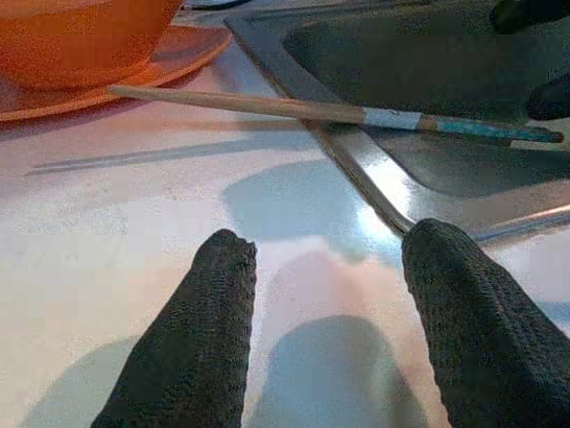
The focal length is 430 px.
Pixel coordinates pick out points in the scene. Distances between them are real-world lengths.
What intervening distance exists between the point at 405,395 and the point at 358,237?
0.196ft

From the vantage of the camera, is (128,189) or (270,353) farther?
(128,189)

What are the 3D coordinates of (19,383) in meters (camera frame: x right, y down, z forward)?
(-0.068, 0.044, 0.109)

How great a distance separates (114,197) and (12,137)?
10.0 cm

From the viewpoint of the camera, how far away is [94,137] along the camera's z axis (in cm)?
22.7

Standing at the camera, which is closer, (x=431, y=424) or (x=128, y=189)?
(x=431, y=424)

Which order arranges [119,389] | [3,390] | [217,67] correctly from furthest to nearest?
1. [217,67]
2. [3,390]
3. [119,389]

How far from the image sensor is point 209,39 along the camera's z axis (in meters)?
0.34

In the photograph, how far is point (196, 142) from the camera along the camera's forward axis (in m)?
0.21

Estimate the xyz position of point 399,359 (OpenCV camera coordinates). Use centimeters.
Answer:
(3.0, 3.8, 10.9)

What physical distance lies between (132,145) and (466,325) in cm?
19.0

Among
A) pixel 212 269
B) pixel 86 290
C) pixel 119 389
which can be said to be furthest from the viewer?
pixel 86 290

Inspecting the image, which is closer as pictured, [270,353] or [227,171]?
[270,353]

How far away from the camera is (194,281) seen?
3.25 inches

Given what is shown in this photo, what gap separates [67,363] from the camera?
112 mm

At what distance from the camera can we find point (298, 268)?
13.8cm

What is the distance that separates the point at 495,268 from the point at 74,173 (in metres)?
0.18

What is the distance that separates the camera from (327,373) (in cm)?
10.6

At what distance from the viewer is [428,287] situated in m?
0.09

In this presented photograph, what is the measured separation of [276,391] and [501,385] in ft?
0.19

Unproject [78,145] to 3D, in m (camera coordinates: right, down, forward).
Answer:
(-0.106, -0.035, 0.220)

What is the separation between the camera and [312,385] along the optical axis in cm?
10.4

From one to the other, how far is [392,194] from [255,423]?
0.10 meters
